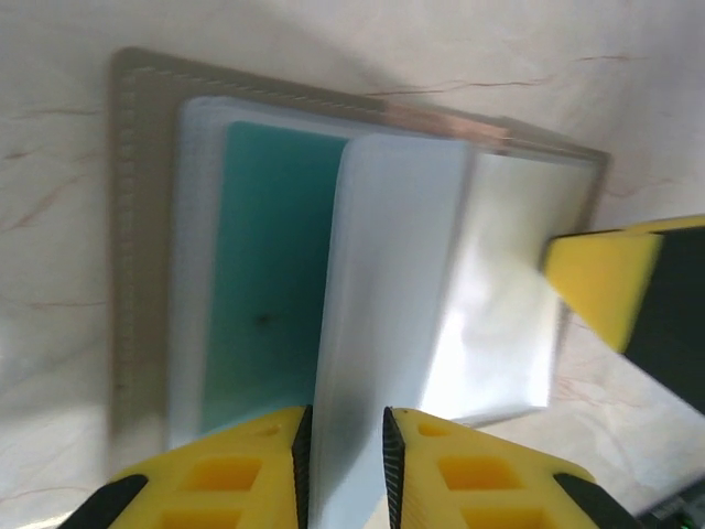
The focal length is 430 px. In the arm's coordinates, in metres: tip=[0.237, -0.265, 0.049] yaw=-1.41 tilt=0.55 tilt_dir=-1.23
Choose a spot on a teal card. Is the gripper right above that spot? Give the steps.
Teal card: pixel (270, 276)
Where the gripper would land: (334, 412)
Gap right in the picture ≈ -0.005 m
Gap up in the picture ≈ 0.027 m
Picture right, in the arm's axes = (cos(yaw), sin(yaw)) = (cos(-1.41), sin(-1.41)) = (0.160, -0.987)
Picture up, in the arm's axes = (-sin(yaw), cos(yaw)) = (0.987, 0.160)
Move = gap right × picture right + gap up × picture up = -0.005 × (0.160, -0.987) + 0.027 × (0.987, 0.160) = (0.026, 0.009) m
Goal = tip + move = (0.237, -0.265) + (0.026, 0.009) = (0.263, -0.256) m
Distance to move = √(0.026² + 0.009²) = 0.028 m
Lined up (within 0.02 m)? 0.028 ≥ 0.02, so no
